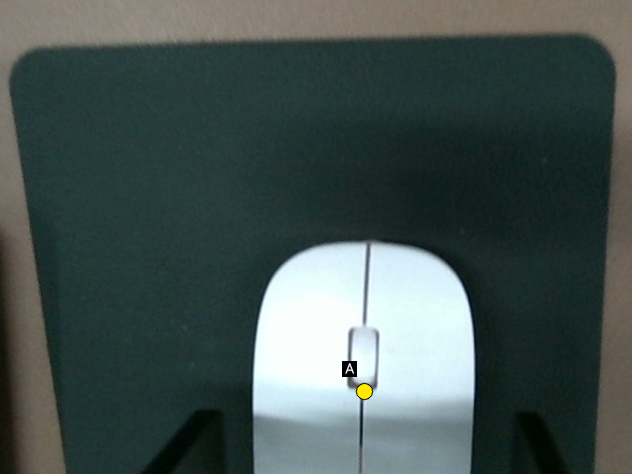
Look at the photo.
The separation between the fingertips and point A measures 24 millimeters.
